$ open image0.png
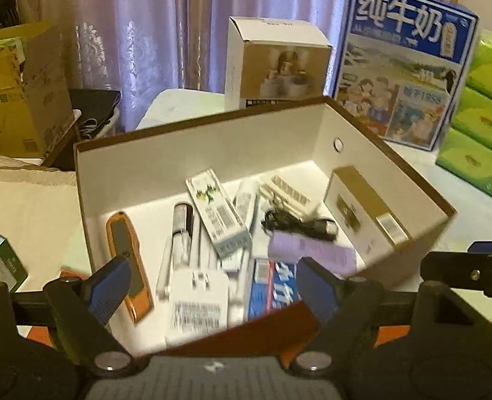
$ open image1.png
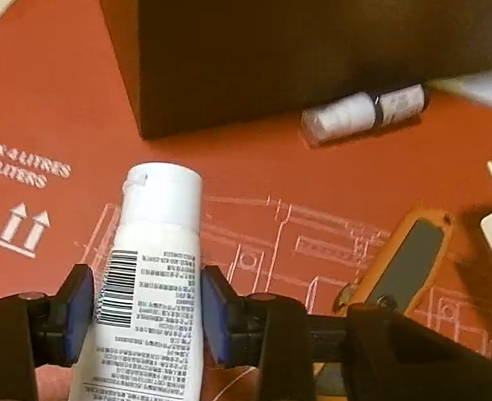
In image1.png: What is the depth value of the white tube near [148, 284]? 0.139 meters.
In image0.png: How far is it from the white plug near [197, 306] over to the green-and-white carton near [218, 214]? 0.110 meters.
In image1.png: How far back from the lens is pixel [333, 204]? 0.258 meters.
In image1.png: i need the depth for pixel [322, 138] 0.270 meters.
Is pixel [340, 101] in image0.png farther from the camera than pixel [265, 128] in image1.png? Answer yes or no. Yes.
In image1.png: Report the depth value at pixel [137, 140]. 0.256 meters.
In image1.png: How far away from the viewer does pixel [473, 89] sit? 0.327 meters.
